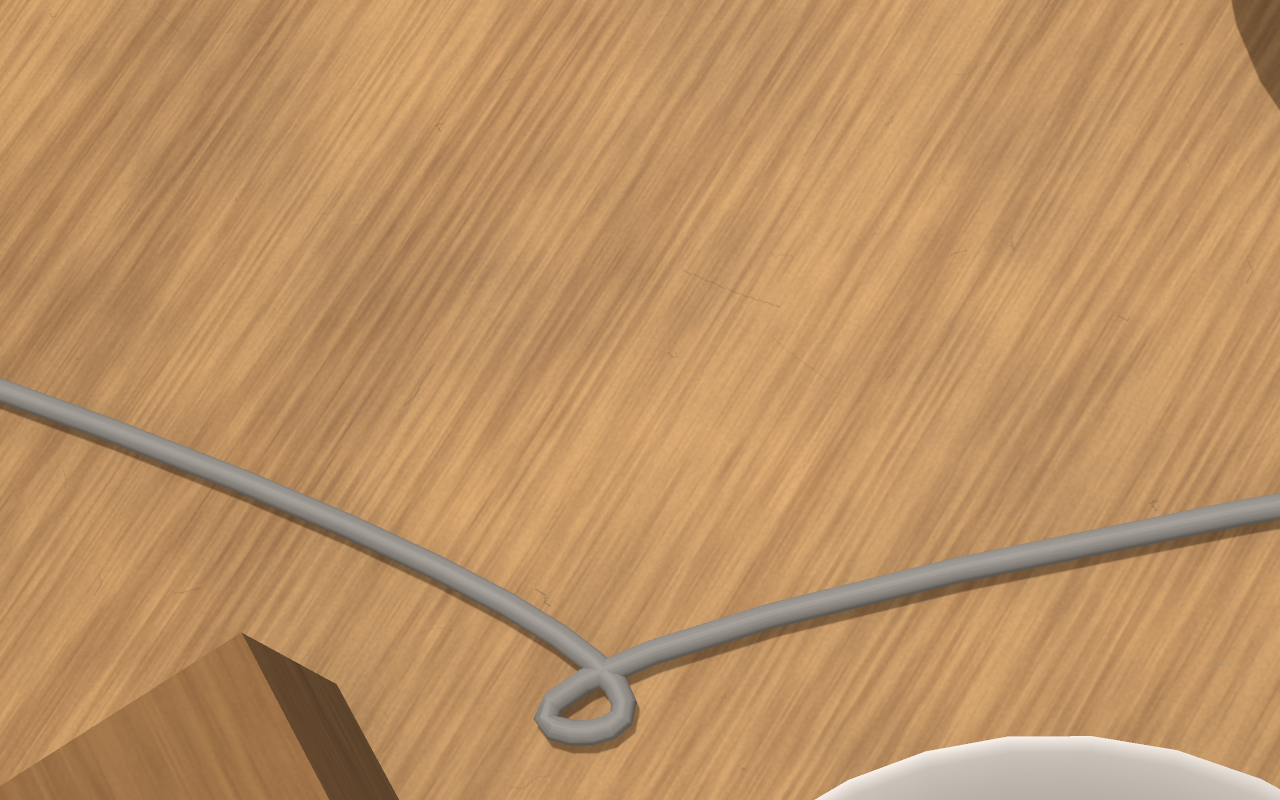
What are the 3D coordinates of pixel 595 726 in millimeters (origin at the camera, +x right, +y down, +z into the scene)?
(-8, 61, 401)

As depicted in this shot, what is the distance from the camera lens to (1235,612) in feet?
1.28

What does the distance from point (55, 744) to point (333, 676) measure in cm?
5.9

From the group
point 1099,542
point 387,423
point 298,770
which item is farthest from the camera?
point 387,423

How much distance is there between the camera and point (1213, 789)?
366 mm

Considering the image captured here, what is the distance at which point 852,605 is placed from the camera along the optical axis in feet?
1.31

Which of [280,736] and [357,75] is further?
[357,75]

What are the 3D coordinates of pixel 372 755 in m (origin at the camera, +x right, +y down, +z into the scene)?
(-0.051, 0.068, 0.411)

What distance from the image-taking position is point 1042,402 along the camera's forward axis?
0.41m

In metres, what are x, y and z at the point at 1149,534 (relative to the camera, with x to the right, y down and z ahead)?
(0.093, 0.025, 0.392)

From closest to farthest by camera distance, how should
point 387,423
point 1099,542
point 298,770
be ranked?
point 298,770, point 1099,542, point 387,423

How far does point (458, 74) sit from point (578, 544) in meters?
0.11

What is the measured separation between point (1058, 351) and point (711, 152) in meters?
0.08

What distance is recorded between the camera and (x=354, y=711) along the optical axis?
0.42m

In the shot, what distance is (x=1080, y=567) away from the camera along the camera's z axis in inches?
15.65

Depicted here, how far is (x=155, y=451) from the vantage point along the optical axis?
437mm

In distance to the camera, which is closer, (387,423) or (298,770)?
(298,770)

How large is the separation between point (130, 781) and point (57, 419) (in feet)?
0.34

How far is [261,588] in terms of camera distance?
16.86 inches

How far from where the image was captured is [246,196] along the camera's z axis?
0.46 meters

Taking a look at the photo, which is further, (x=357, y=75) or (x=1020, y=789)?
(x=357, y=75)

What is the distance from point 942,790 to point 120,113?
0.761 ft

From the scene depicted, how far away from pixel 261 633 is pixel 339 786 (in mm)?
62
